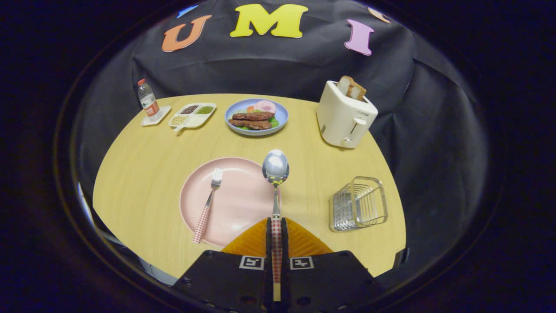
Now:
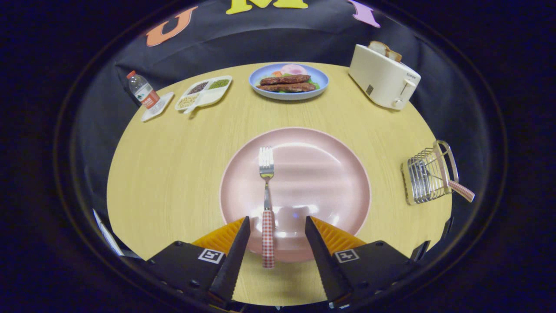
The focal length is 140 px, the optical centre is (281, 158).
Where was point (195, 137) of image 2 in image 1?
[177, 151]
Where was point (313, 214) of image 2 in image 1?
[237, 219]
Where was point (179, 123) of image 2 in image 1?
[168, 136]
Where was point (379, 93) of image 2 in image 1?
[330, 132]
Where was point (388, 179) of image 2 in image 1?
[311, 207]
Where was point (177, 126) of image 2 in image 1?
[166, 139]
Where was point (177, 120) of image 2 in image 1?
[168, 133]
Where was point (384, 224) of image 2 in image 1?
hidden
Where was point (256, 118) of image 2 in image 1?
[220, 146]
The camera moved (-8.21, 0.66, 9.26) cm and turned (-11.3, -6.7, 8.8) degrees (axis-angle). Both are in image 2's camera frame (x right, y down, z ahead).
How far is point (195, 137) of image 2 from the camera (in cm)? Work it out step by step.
Same point in image 1: (177, 151)
Lens distortion: too large to triangulate
Depth ≈ 25.2 cm
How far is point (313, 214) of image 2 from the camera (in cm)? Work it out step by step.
Same point in image 1: (237, 219)
Lens distortion: too large to triangulate
Depth ≈ 17.6 cm
